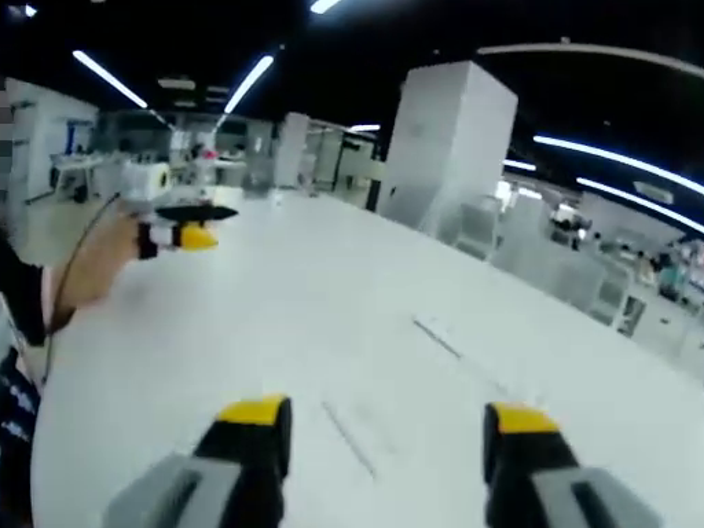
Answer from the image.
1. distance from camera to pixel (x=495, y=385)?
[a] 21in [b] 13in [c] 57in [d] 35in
[b] 13in
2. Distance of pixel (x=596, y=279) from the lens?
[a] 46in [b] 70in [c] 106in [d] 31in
[d] 31in
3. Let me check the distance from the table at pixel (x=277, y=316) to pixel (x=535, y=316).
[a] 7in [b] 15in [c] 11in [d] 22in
[d] 22in
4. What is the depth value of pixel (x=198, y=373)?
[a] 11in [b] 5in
[a] 11in
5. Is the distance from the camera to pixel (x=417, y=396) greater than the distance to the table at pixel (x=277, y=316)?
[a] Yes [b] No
[b] No
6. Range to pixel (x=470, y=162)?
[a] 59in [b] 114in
[b] 114in
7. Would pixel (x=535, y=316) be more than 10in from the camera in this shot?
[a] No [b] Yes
[b] Yes
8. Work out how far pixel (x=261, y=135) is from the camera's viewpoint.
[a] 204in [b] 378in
[a] 204in
